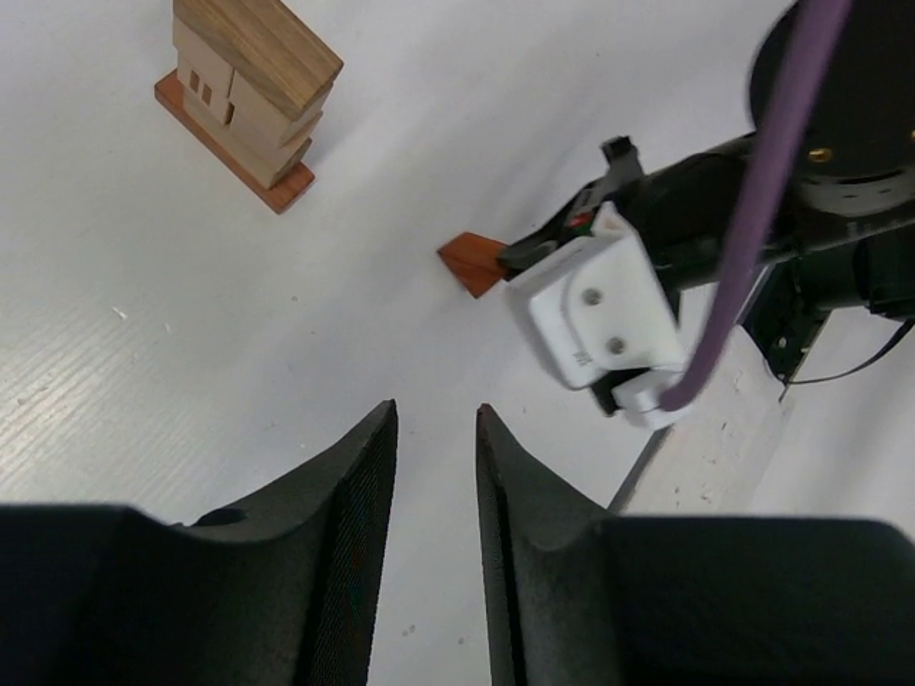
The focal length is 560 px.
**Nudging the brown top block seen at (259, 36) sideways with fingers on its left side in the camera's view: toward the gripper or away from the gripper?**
Toward the gripper.

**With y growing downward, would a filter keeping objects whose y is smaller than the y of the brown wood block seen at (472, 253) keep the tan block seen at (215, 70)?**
Yes.

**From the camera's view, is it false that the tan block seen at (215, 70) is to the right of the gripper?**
Yes.

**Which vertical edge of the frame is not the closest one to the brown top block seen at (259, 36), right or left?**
Right.

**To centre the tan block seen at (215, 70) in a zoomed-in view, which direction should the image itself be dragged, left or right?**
Right.

